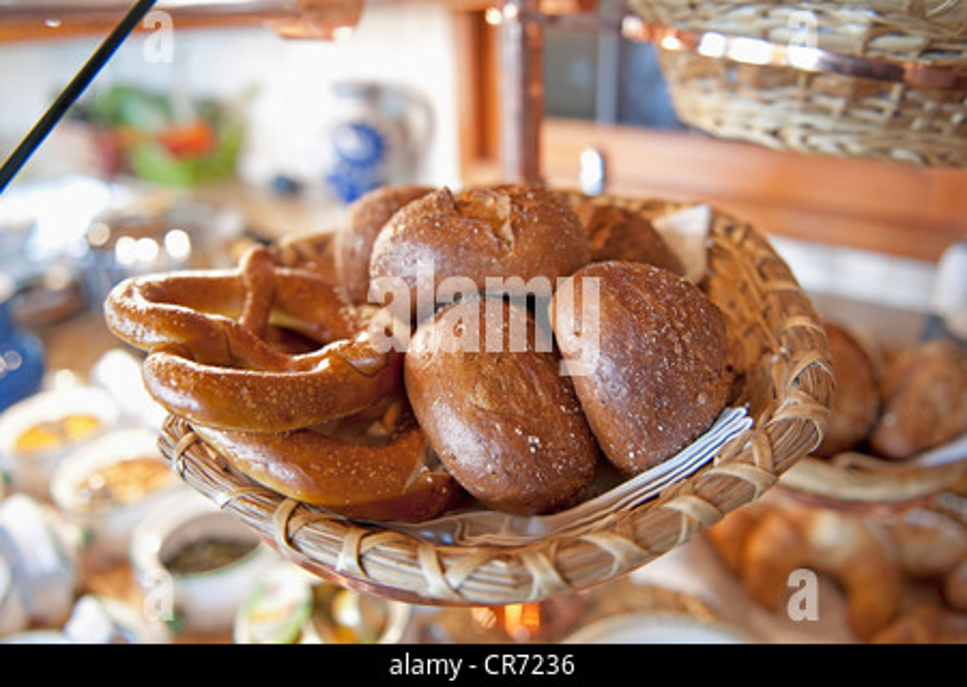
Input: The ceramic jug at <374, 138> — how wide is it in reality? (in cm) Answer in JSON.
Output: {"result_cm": 14.4}
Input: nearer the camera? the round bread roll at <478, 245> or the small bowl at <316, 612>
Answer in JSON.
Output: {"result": "round bread roll"}
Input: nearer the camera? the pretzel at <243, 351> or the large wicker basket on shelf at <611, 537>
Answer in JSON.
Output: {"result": "large wicker basket on shelf"}
